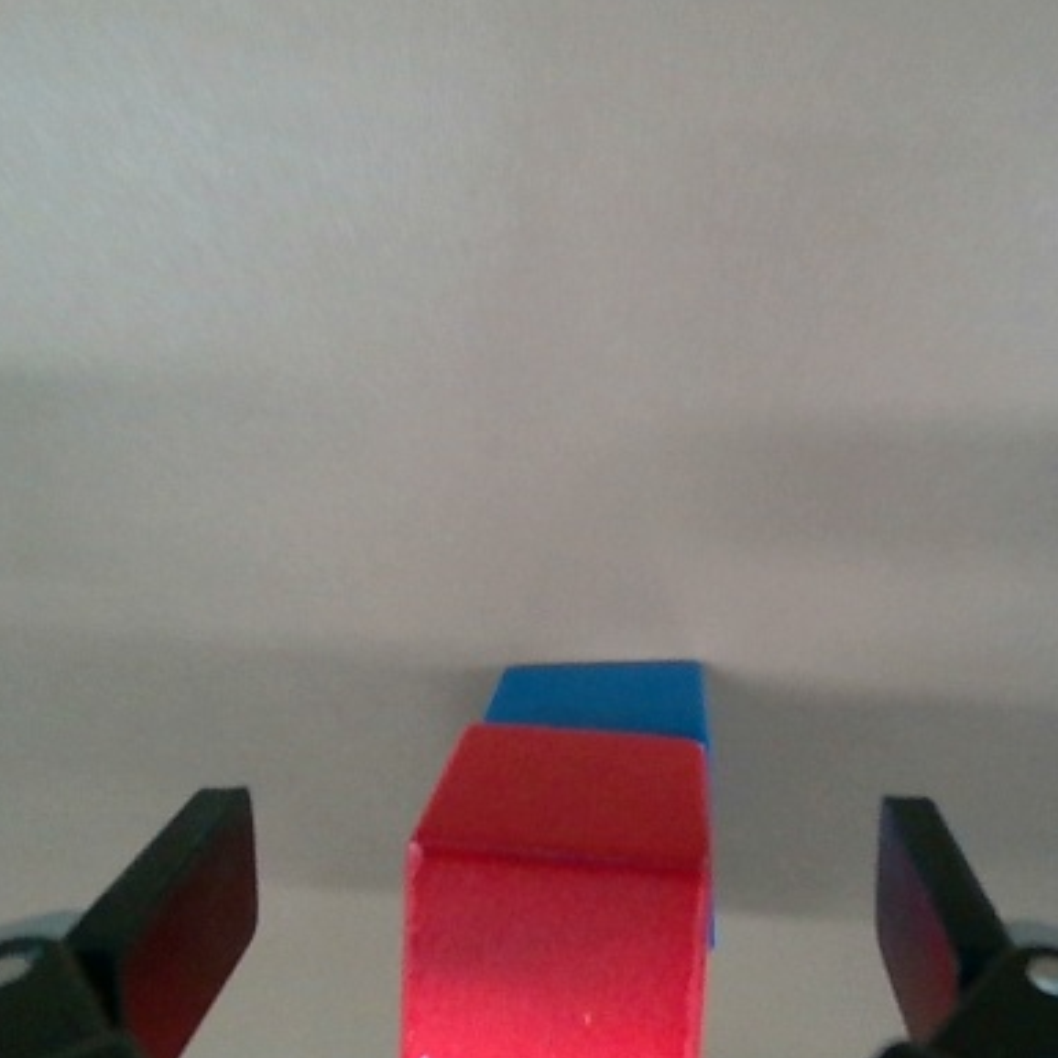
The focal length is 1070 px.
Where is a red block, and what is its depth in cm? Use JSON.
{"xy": [559, 941], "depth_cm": 17.7}
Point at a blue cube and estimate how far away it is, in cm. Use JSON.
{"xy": [600, 699], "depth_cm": 24.7}
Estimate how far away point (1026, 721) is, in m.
0.27
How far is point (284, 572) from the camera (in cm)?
26.4
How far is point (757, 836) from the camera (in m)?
0.27
